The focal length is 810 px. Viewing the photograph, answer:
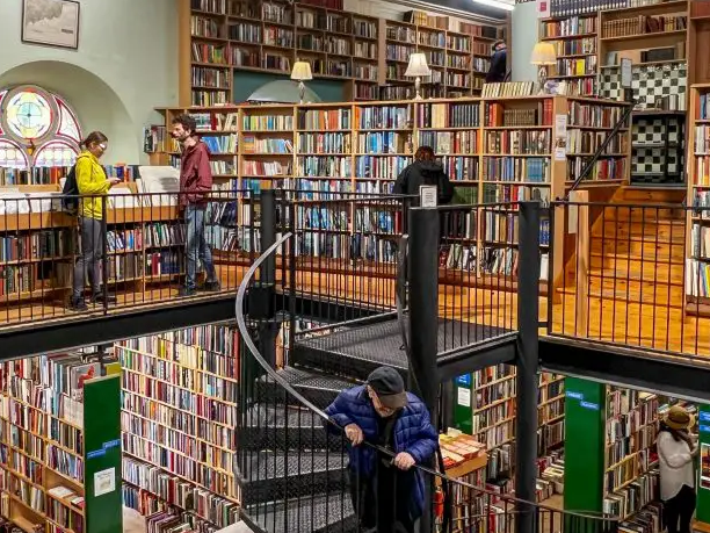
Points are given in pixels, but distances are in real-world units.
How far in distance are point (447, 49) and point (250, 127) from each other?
16.2 feet

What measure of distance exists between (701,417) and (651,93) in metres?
5.10

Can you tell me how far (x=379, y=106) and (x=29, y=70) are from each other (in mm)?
4067

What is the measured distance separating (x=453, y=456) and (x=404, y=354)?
8.27 ft

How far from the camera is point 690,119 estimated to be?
7.25 meters

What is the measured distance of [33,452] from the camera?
287 inches

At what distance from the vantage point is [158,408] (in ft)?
28.6

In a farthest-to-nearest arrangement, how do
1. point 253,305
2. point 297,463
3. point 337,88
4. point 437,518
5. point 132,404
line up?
point 337,88 → point 132,404 → point 253,305 → point 437,518 → point 297,463

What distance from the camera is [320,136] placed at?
31.2 feet

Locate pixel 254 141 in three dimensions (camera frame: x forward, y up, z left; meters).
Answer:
(9.82, 1.54, 1.24)

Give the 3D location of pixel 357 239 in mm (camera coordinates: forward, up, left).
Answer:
(8476, 284, -25)

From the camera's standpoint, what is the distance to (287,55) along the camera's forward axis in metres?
11.1

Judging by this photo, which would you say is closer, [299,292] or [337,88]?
[299,292]

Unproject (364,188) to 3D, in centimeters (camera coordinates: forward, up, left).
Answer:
(916, 88, -11)

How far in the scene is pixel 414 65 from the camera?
9756mm

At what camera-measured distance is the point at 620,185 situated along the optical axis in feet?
29.4

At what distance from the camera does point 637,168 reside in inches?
408

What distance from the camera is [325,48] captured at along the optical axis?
453 inches

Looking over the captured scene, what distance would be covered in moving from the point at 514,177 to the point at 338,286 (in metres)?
2.09

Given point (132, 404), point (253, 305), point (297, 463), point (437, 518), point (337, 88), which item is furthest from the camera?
point (337, 88)

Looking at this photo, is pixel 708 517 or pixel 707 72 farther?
pixel 707 72

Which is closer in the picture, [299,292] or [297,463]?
[297,463]

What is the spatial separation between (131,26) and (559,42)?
597 cm
